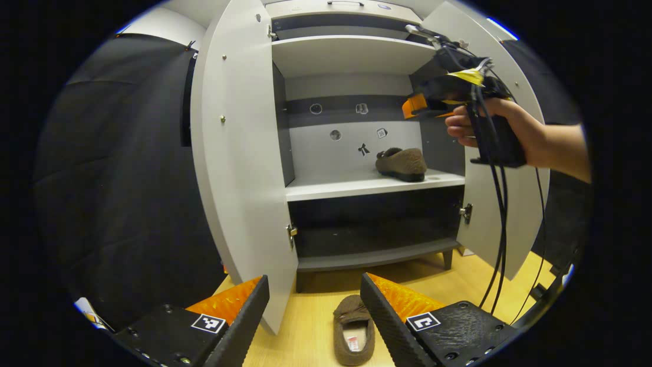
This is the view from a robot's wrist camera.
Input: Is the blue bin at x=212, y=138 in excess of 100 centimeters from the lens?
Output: I don't see any blue bin in this image.
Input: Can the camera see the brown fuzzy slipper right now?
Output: yep
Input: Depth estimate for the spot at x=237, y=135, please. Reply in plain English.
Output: 20.9 centimeters from the camera.
